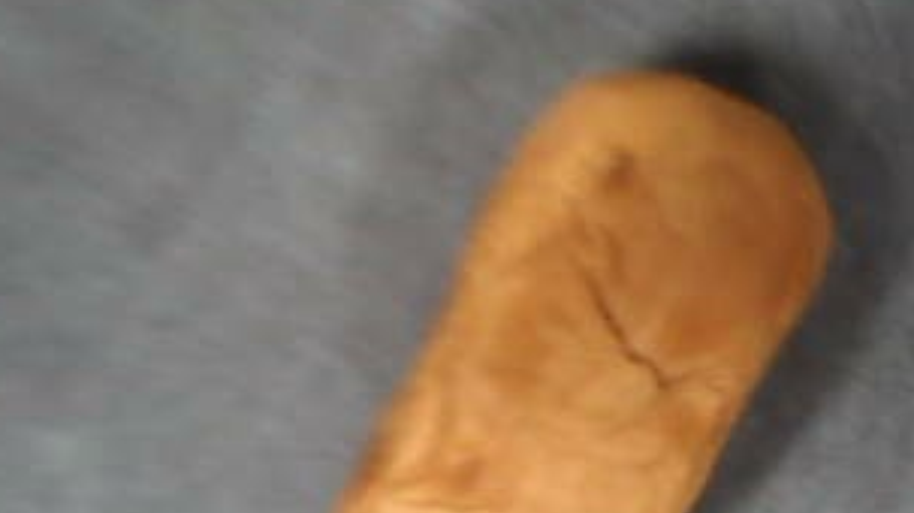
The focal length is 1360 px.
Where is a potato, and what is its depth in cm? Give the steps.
Location: (586, 363)
Endpoints: (447, 296), (720, 451)
Size in the image = sqrt((720 - 447)^2 + (451 - 296)^2) = 314 px
Real size ≈ 4.3 cm
Depth = focal length * real size / size in the image = 1360 * 4.3 / 314 = 18.6 cm
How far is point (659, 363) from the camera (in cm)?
18.0
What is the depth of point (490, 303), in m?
0.19
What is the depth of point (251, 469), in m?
0.25
